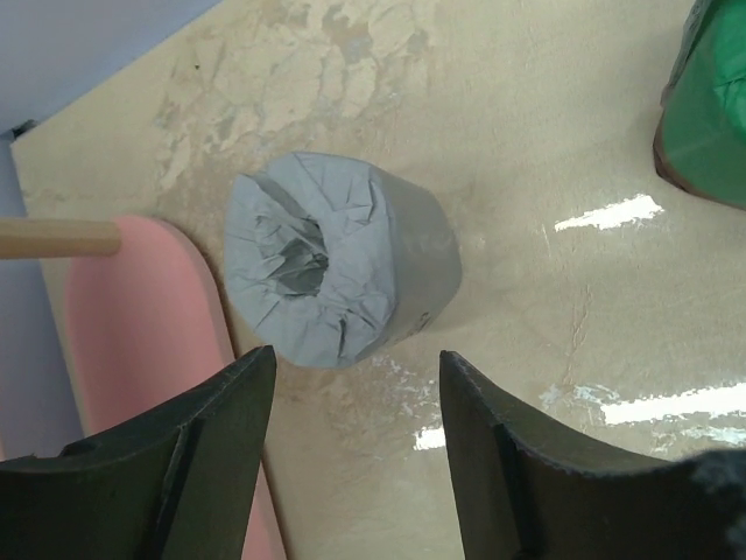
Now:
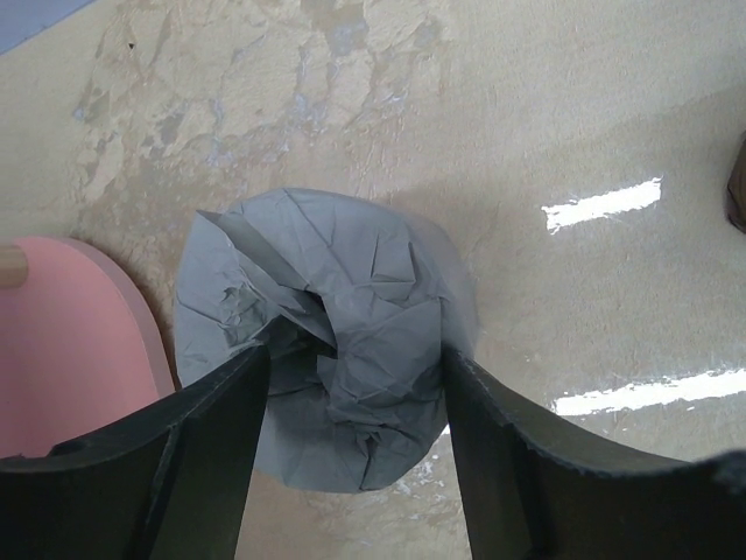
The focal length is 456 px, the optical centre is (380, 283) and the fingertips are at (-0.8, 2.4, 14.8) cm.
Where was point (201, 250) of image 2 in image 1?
[240, 196]
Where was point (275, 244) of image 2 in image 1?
[288, 189]
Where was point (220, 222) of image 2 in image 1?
[253, 177]
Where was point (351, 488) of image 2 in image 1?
[332, 359]
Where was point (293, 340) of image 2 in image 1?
[309, 260]
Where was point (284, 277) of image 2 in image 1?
[295, 211]
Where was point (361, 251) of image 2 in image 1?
[340, 188]
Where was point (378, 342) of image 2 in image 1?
[348, 249]
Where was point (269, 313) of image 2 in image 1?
[288, 236]
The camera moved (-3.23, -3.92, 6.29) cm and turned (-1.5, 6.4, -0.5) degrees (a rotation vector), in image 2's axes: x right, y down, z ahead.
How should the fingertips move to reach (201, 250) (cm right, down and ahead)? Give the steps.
In image 1: (240, 196)
Lens distortion: small
With the camera's turn undone = (240, 196) rotated by (1.5, -6.4, 0.5) degrees = (182, 178)
Parallax in y = 178 − 250 = -72 px
Pixels from centre = 178 − 283 = -105 px
Depth = (focal length × move down − pixels from centre × move ahead) / parallax = (456 × (-3.92) − (-105) × 6.29) / (-72) = (-1787.52 − (-660.45)) / (-72) = -1127.07 / (-72) = 15.7 cm
Right of the camera = (x − centre x) × depth / focal length = (201 − 380) × 15.7 / 456 = -6.2 cm
Down from the camera = (y − centre y) × depth / focal length = (250 − 283) × 15.7 / 456 = -1.1 cm
Offset = (right, down, depth) − fingertips = (-6.2, -1.1, 15.7) − (-0.8, 2.4, 14.8) = (-5.4, -3.5, 0.9) cm
Between the fingers? no
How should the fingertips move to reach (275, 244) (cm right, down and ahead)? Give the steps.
In image 1: (288, 189)
Lens distortion: small
With the camera's turn undone = (288, 189) rotated by (1.5, -6.4, 0.5) degrees = (234, 172)
Parallax in y = 172 − 244 = -72 px
Pixels from centre = 172 − 283 = -111 px
Depth = (focal length × move down − pixels from centre × move ahead) / parallax = (456 × (-3.92) − (-111) × 6.29) / (-72) = (-1787.52 − (-698.19)) / (-72) = -1089.33 / (-72) = 15.1 cm
Right of the camera = (x − centre x) × depth / focal length = (275 − 380) × 15.1 / 456 = -3.5 cm
Down from the camera = (y − centre y) × depth / focal length = (244 − 283) × 15.1 / 456 = -1.3 cm
Offset = (right, down, depth) − fingertips = (-3.5, -1.3, 15.1) − (-0.8, 2.4, 14.8) = (-2.7, -3.7, 0.3) cm
Between the fingers? no
